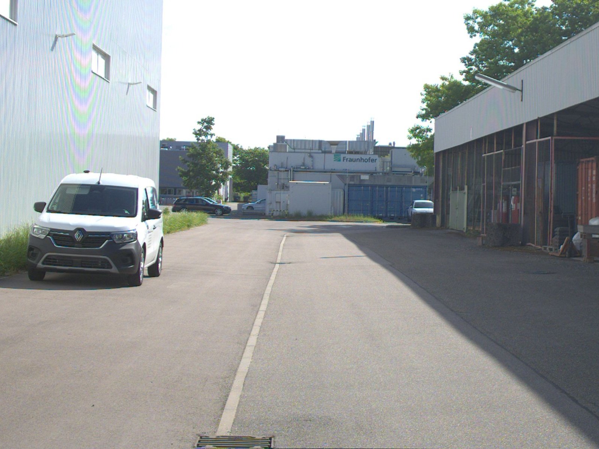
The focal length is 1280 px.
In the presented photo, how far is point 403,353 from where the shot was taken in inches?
504

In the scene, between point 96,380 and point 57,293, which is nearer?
point 96,380

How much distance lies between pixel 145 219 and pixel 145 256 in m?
0.90

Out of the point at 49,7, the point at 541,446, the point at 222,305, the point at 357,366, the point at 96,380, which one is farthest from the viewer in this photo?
the point at 49,7

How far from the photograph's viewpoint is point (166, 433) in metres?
8.58

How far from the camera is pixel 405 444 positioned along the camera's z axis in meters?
8.13

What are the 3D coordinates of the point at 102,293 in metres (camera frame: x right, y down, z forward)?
(-2.86, 1.00, 18.72)

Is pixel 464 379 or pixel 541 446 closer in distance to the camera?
pixel 541 446

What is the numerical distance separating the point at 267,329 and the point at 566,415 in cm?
677

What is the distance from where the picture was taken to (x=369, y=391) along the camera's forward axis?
34.0 feet

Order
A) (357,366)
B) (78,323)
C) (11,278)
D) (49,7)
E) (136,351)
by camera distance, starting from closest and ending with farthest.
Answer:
(357,366) < (136,351) < (78,323) < (11,278) < (49,7)

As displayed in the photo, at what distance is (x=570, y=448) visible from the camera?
25.7ft

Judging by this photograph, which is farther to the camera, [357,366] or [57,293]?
[57,293]

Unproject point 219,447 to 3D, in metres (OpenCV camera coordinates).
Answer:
(-0.52, 1.43, 8.30)

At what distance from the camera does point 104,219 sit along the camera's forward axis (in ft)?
66.9

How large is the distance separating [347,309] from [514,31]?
57874 mm

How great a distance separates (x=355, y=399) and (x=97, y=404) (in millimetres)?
2004

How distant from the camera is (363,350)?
13.1 m

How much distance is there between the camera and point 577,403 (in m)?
9.46

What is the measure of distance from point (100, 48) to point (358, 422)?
36295 millimetres

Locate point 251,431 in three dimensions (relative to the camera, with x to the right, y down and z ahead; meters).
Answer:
(-0.33, 1.42, 8.82)

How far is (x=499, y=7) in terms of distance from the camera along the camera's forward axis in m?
75.2

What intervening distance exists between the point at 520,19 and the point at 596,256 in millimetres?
44557
